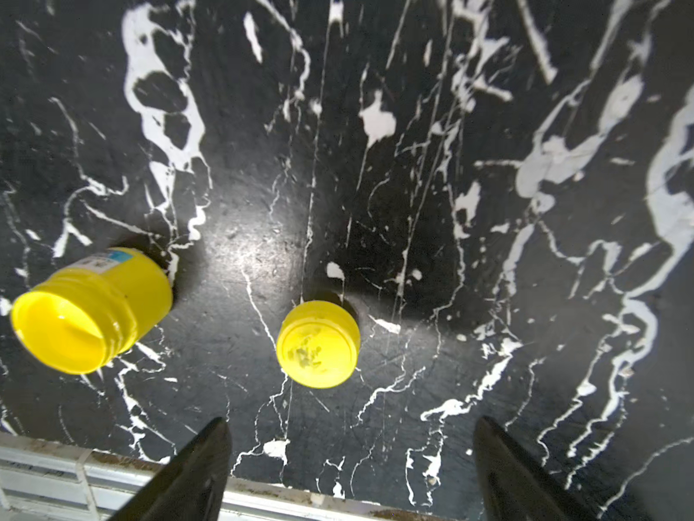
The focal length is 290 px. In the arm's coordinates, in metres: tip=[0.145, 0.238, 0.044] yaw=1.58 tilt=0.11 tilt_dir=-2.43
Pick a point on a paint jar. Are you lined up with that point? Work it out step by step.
Paint jar: pixel (89, 311)
Spot straight below the gripper: (362, 357)
Gap right in the image ~ -0.085 m
Gap up in the image ~ 0.036 m
Image right, in the arm's axes = (cos(yaw), sin(yaw)) = (cos(1.58), sin(1.58)) = (-0.009, 1.000)
Image up, in the arm's axes = (-sin(yaw), cos(yaw)) = (-1.000, -0.009)
Move = gap right * image right + gap up * image up = -0.085 * (-0.009, 1.000) + 0.036 * (-1.000, -0.009) = (-0.035, -0.085) m
Goal = tip + move = (0.145, 0.238) + (-0.035, -0.085) = (0.110, 0.153) m
Length of the move = sqrt((-0.035)**2 + (-0.085)**2) = 0.092 m
Lined up (within 0.02 m)? 0.092 >= 0.02, so no
